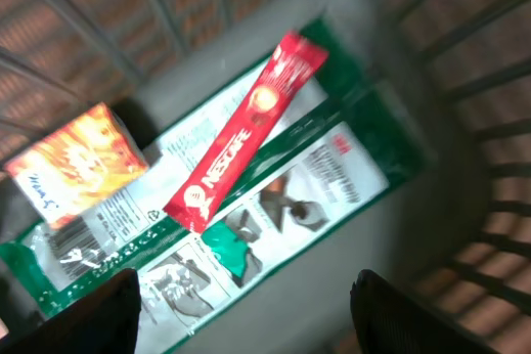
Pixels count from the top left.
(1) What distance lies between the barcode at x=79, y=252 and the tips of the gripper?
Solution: about 18.6 cm
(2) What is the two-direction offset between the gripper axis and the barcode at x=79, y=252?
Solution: left by 11.8 cm and down by 8.5 cm
